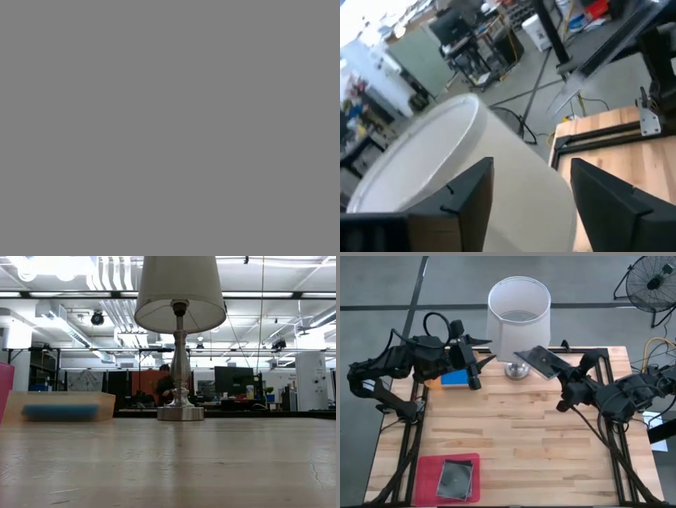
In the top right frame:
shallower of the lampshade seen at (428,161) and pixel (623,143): The lampshade seen at (428,161).
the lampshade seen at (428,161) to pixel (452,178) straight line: 17 cm.
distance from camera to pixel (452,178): 20 cm.
